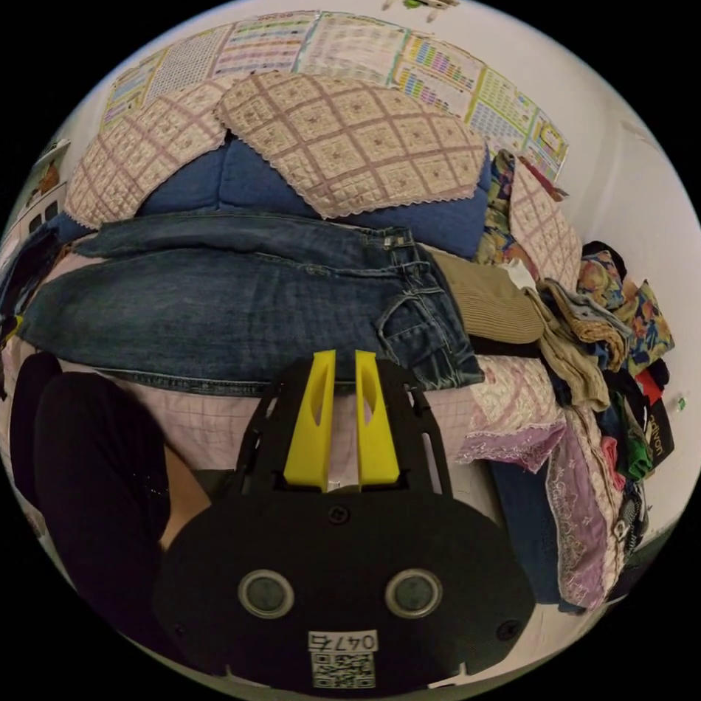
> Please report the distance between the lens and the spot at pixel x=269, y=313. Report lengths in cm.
Approximately 38.8 cm.
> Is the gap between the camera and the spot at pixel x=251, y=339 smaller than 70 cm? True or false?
True.
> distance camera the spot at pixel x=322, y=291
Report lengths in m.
Approximately 0.467 m.
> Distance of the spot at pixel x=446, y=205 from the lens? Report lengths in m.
Approximately 0.837 m.
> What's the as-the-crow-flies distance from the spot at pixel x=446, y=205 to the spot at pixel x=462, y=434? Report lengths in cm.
Approximately 104.3 cm.
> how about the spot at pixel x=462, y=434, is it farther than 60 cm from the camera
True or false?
False.
